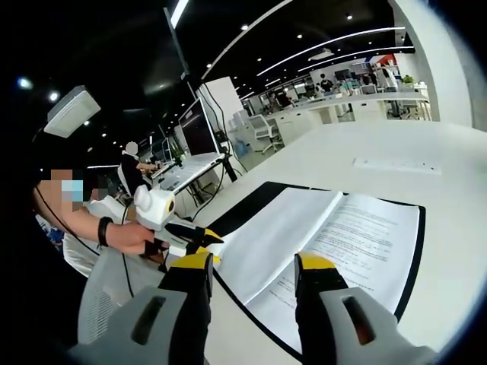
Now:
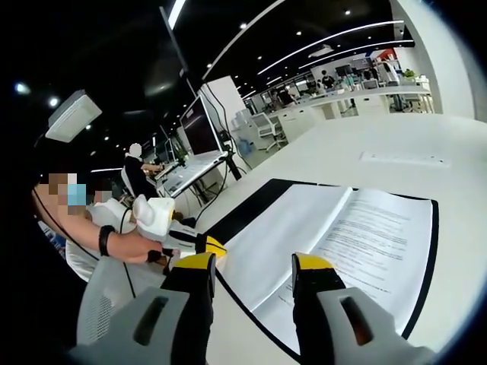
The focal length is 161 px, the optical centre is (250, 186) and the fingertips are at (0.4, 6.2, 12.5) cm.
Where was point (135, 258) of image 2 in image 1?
[132, 248]
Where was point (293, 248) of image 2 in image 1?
[285, 248]
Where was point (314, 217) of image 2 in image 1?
[305, 219]
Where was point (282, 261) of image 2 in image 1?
[274, 260]
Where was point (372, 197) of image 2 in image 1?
[361, 202]
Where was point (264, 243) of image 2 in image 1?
[257, 243]
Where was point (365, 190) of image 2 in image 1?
[355, 195]
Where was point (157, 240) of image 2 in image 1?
[153, 229]
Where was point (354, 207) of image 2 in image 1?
[343, 210]
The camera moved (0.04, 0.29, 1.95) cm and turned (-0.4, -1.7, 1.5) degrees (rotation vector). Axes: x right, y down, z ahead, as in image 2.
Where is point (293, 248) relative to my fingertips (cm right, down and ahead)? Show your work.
In image 1: (285, 248)
Lens distortion: small
With the camera's turn undone = (285, 248) rotated by (0.4, 1.7, -1.5) degrees = (292, 246)
Parallax in y = 246 - 248 = -2 px, too small to triangulate
Estimated depth ~ 24.7 cm
Right of the camera ~ 7.1 cm
Down from the camera ~ 10.4 cm
From the fingertips = (right, down, depth) - fingertips = (7.1, 10.4, 24.7) - (0.4, 6.2, 12.5) = (6.7, 4.2, 12.2) cm
Between the fingers? no
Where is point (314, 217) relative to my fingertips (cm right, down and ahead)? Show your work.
In image 1: (305, 219)
Lens distortion: small
With the camera's turn undone = (305, 219) rotated by (0.4, 1.7, -1.5) degrees = (311, 217)
Parallax in x = 311 - 314 = -3 px, too small to triangulate
Estimated depth ~ 28.6 cm
Right of the camera ~ 12.2 cm
Down from the camera ~ 5.9 cm
From the fingertips = (right, down, depth) - fingertips = (12.2, 5.9, 28.6) - (0.4, 6.2, 12.5) = (11.8, -0.3, 16.1) cm
Between the fingers? no
